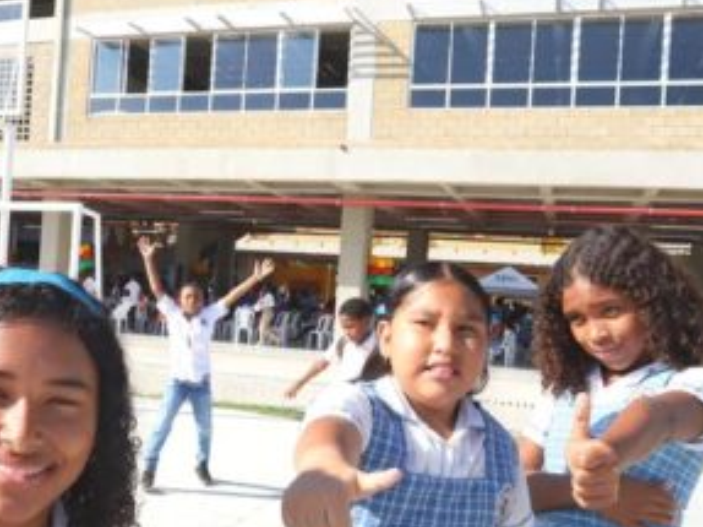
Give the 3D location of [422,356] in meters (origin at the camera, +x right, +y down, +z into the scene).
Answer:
(0.14, 0.19, 2.08)

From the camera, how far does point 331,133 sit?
19.2 m

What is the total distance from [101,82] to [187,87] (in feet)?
6.60

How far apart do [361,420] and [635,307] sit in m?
0.81

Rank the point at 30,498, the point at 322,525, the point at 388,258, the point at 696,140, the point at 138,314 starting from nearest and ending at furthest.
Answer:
the point at 30,498, the point at 322,525, the point at 696,140, the point at 138,314, the point at 388,258

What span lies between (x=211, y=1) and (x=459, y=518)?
19.0m

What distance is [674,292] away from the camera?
2559 mm

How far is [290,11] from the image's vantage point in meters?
19.5

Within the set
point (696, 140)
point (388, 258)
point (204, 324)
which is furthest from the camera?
point (388, 258)

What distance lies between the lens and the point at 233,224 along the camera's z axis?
2815 centimetres

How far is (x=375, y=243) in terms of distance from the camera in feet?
98.3

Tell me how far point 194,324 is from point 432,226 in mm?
17587

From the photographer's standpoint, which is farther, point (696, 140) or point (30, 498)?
point (696, 140)

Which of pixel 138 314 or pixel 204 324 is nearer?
pixel 204 324

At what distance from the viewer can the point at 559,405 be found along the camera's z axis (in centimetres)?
262

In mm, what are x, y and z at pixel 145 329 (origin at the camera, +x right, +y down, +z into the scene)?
(-4556, 1458, 21508)

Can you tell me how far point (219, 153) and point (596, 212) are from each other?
715 centimetres

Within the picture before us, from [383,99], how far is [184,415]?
8.80m

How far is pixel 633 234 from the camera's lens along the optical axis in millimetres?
2550

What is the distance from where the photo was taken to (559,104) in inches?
717

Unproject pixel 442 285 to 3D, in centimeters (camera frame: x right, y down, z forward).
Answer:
(18, 5, 214)

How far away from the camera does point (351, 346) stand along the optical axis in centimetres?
743
